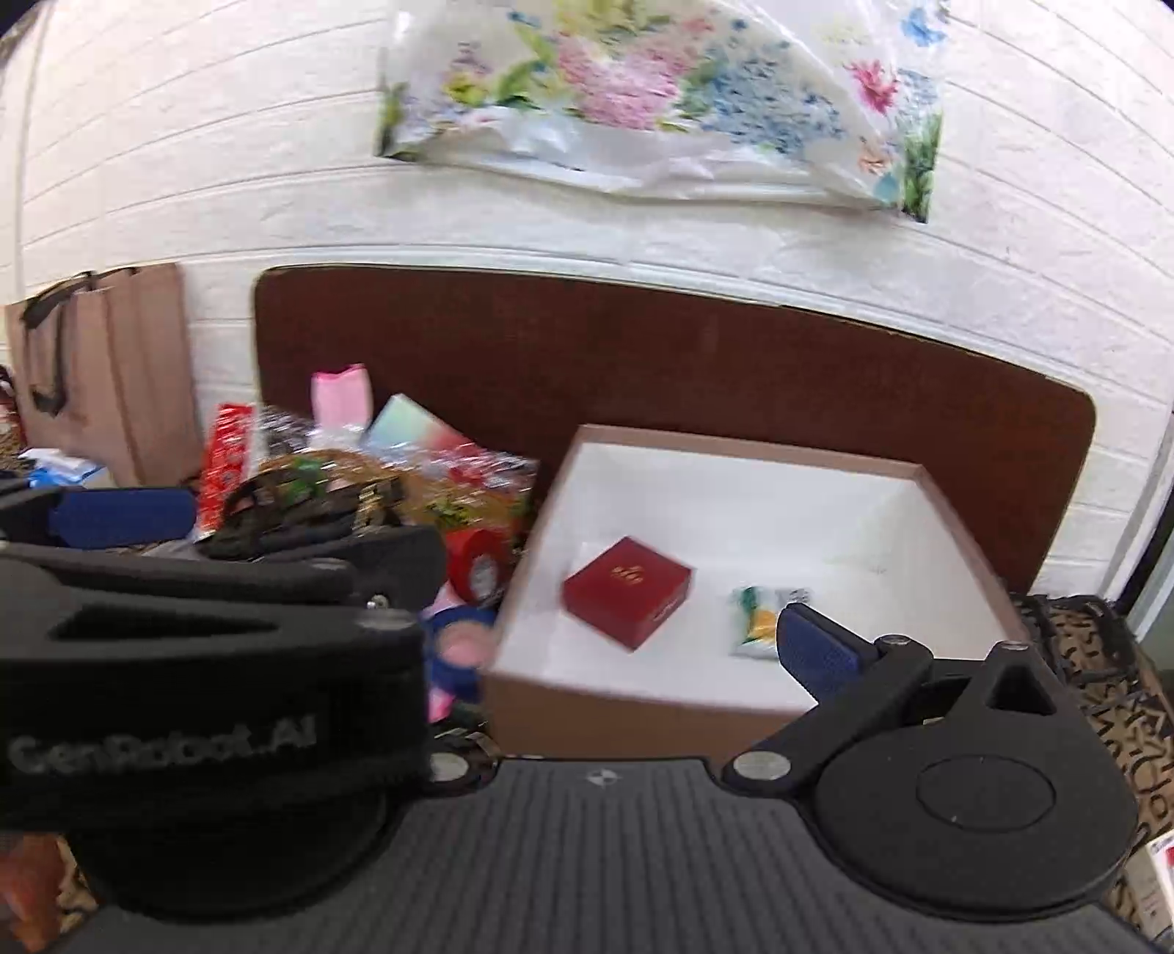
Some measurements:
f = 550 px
* **the dark red box at <628, 591> grasp width:** 76 millimetres.
* **the dark red box at <628, 591> depth:** 404 millimetres.
* **viewer distance to the green-and-white snack packet at <756, 624>:** 389 millimetres.
* **est. distance the green-and-white snack packet at <756, 624> to the dark red box at <628, 591>:** 100 millimetres.
